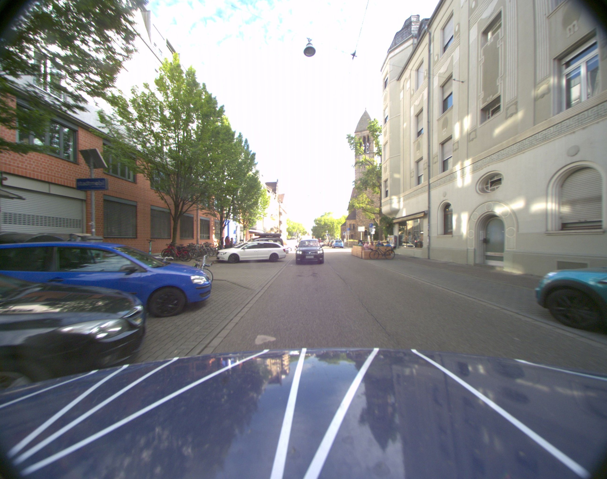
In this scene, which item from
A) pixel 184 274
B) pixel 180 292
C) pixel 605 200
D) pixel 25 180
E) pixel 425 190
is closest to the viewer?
pixel 180 292

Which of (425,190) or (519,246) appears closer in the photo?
(519,246)

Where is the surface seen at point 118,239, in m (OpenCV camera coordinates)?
(-11.59, -0.18, 13.24)

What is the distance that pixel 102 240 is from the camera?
39.9ft

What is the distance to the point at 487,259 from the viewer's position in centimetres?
1017

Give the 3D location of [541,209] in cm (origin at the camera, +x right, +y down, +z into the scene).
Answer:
(833, -113, 749)

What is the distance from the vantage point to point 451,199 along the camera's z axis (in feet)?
40.2

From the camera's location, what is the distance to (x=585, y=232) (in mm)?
6562

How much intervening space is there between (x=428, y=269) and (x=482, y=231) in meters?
3.04

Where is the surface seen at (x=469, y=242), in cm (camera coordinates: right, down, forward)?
(840, 1, 1088)

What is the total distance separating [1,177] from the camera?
828cm

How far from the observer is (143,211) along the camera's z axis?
595 inches

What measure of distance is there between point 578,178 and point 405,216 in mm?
11528

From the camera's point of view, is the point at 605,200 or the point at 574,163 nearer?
the point at 605,200

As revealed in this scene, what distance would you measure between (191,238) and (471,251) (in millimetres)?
22566

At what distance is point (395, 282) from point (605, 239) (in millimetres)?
5527

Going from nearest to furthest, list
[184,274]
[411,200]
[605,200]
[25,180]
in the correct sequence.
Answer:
[184,274], [605,200], [25,180], [411,200]

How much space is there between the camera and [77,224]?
37.0ft

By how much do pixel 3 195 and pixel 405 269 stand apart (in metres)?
16.9

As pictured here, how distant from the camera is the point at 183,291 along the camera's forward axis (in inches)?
167

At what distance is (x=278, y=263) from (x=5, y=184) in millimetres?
12776

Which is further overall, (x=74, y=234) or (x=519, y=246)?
(x=74, y=234)

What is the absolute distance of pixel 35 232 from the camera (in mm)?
9321
